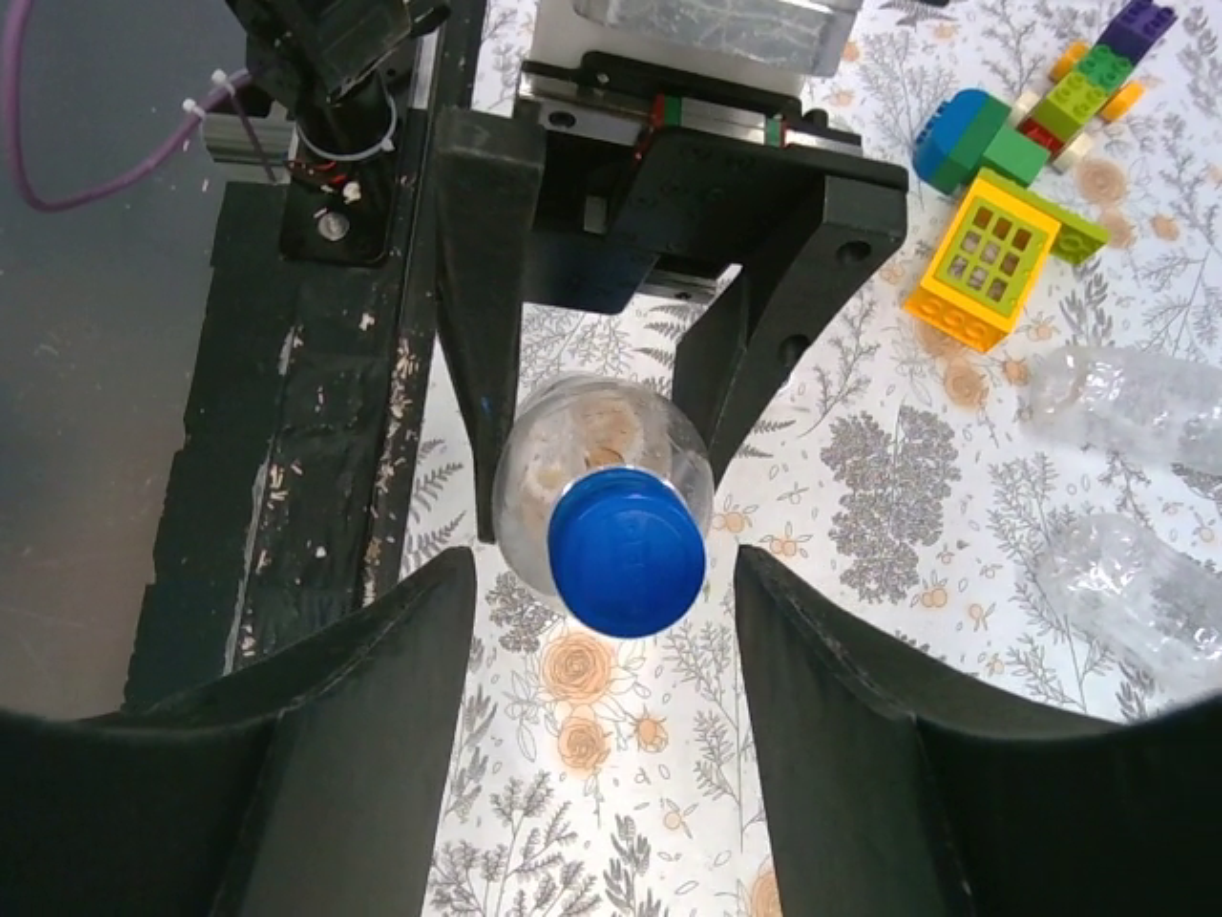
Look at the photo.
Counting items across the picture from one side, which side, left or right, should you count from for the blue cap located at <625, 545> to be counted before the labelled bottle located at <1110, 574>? left
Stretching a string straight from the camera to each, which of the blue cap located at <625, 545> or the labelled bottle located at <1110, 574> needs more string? the labelled bottle
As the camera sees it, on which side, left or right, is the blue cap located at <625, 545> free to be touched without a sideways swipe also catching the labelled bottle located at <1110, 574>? left
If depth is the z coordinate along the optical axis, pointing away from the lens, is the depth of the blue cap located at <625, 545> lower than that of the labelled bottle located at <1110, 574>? yes
